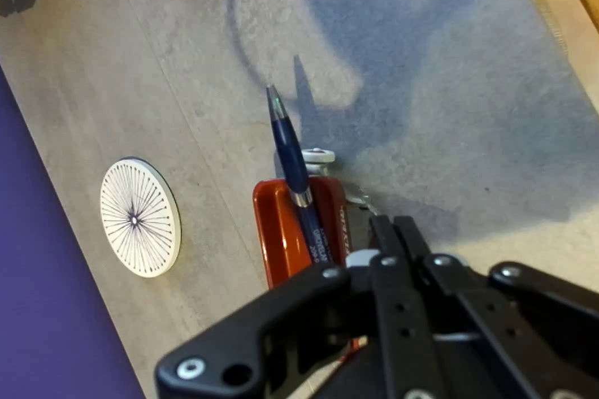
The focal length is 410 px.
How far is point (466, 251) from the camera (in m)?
0.21
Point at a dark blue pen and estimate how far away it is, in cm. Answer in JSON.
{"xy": [313, 230], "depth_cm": 20.6}
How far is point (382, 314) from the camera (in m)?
0.10
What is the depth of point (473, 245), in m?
0.21
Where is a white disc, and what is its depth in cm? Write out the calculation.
Position in the image: (140, 214)
Opposite edges: (124, 158), (156, 275)
Span in the image = √((156 - 124)² + (275 - 158)²) = 121 px
True span ≈ 10.3 cm
Depth = focal length · true span / span in the image = 410 · 10.3 / 121 = 34.9 cm
